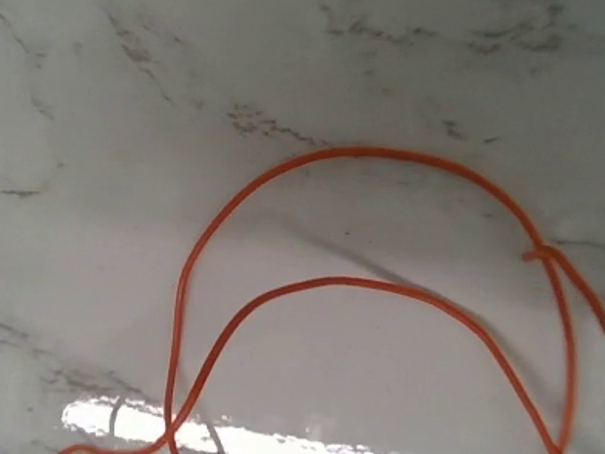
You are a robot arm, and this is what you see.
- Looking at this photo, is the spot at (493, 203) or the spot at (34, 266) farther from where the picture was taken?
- the spot at (34, 266)
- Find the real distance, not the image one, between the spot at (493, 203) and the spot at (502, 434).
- 5.2cm
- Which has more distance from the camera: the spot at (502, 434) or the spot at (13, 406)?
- the spot at (13, 406)
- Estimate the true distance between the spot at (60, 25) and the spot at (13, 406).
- 10.1cm
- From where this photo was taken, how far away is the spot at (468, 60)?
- 12.8cm
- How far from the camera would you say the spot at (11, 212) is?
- 15.1cm
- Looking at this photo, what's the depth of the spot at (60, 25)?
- 14.2cm
